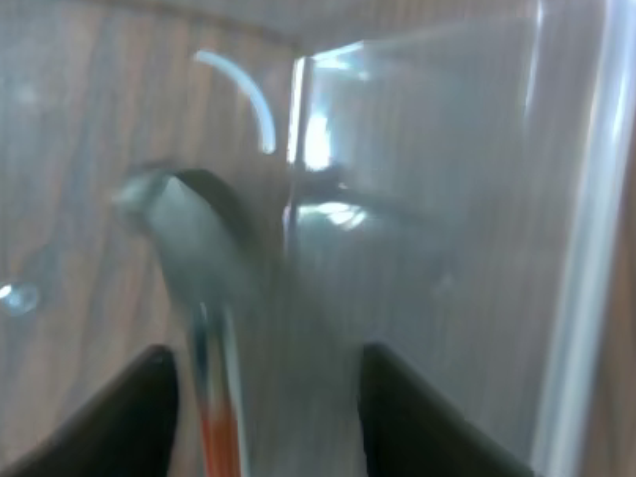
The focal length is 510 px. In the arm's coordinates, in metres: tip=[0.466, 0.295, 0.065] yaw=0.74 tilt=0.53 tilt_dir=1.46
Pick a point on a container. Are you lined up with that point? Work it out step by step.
Container: pixel (377, 63)
Where the gripper would land: (167, 290)
Offset right in the image: about 0.074 m
Offset up in the image: about 0.074 m
Image right, in the arm's axes = (cos(yaw), sin(yaw)) = (cos(0.74), sin(0.74)) = (0.738, 0.674)
Image up, in the arm's axes = (-sin(yaw), cos(yaw)) = (-0.674, 0.738)
Move = offset right * image right + offset up * image up = 0.074 * (0.738, 0.674) + 0.074 * (-0.674, 0.738) = (0.005, 0.104) m
Target = tip + move = (0.466, 0.295) + (0.005, 0.104) = (0.471, 0.399) m
Length of the move = sqrt(0.005^2 + 0.104^2) = 0.104 m
Lined up (within 0.02 m)? 0.104 >= 0.02, so no
